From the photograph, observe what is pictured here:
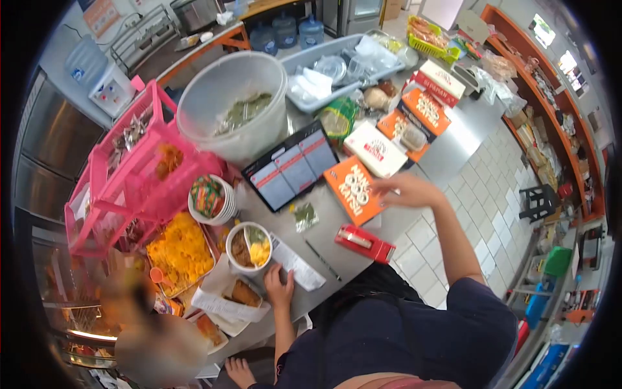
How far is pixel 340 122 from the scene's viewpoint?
1.909ft

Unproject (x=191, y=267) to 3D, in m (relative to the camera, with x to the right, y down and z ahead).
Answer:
(-0.391, 0.243, 0.505)

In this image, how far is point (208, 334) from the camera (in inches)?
18.11

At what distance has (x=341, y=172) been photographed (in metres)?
0.550

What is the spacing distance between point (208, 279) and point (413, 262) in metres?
1.394

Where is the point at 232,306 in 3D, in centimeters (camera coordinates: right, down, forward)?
(-21.2, 29.6, 41.5)

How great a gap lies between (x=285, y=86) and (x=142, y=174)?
19.79 inches

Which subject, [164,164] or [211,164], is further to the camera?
[211,164]

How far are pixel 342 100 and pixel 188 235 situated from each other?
0.634 metres

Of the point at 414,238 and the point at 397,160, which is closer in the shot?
the point at 397,160

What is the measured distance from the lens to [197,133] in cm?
51.1

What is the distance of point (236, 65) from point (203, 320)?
785mm

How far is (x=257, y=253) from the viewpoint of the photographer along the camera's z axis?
489mm

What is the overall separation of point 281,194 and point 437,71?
0.689 metres

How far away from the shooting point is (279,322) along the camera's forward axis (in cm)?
44.7

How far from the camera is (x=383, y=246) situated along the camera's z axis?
1.652 ft

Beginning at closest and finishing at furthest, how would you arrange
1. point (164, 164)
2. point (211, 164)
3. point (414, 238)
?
point (164, 164), point (211, 164), point (414, 238)

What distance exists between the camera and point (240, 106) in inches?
23.29

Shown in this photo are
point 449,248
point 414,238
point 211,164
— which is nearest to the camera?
point 449,248

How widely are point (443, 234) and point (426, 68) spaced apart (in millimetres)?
569

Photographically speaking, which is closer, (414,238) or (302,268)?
(302,268)

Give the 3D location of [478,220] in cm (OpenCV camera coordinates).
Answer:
(146.3, 27.0, 134.6)

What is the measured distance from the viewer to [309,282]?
51.9 cm
